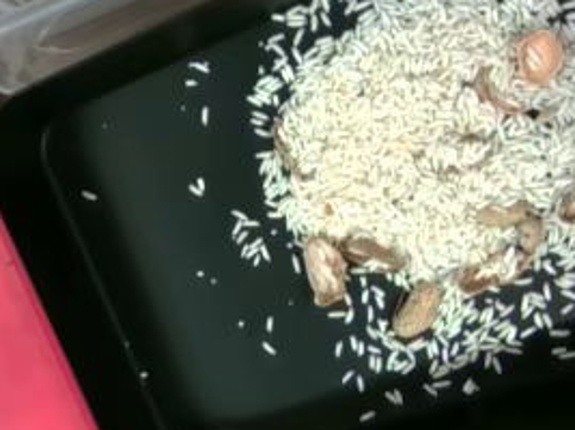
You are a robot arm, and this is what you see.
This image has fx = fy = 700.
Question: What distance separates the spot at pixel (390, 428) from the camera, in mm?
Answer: 294 millimetres

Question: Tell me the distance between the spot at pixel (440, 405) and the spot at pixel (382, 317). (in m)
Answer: 0.044 metres

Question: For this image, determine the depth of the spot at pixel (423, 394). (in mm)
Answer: 292 millimetres

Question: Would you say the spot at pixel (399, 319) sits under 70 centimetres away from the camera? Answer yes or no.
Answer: Yes

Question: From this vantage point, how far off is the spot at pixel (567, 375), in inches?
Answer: 11.4 inches

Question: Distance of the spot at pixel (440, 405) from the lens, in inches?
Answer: 11.5 inches

